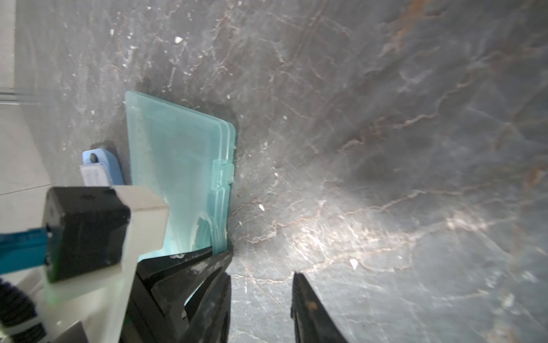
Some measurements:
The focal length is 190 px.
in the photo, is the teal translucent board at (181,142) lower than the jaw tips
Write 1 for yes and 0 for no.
0
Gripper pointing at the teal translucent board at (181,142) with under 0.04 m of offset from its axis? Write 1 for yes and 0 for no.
0
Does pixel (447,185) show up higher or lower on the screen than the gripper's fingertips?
higher
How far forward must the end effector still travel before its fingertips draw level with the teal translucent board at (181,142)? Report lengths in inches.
5.2
